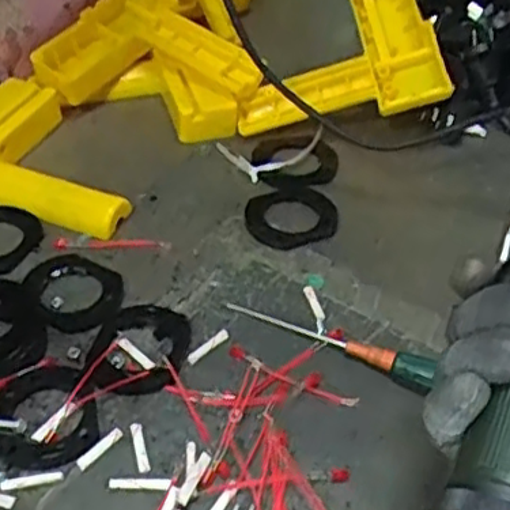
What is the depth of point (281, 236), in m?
0.488
